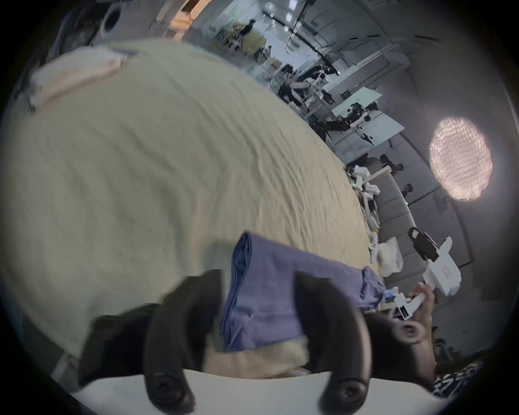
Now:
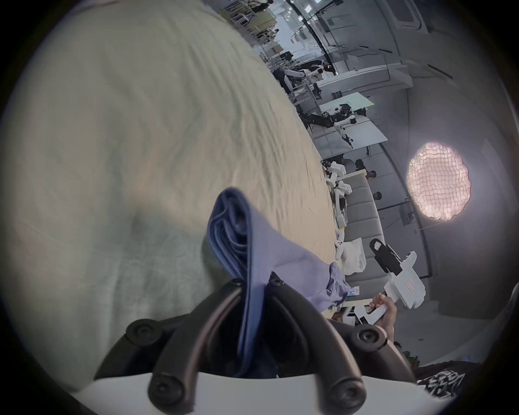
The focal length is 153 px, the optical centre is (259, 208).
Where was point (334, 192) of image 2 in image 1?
[362, 196]
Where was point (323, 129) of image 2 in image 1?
[341, 133]
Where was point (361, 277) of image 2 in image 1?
[400, 276]
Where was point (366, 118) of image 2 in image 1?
[379, 111]
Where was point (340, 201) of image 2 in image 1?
[370, 203]
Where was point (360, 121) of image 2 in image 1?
[374, 116]
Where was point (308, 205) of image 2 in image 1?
[333, 217]
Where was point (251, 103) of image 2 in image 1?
[263, 139]
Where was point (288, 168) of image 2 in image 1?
[307, 189]
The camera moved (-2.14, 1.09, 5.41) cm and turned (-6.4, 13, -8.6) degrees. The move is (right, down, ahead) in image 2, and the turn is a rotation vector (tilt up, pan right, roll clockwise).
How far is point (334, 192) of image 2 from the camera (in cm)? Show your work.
In image 1: (362, 196)
Lens distortion: too large to triangulate
Estimated depth ≈ 106.0 cm
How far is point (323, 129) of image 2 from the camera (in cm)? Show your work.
In image 1: (341, 133)
Lens distortion: too large to triangulate
Estimated depth ≈ 337.6 cm
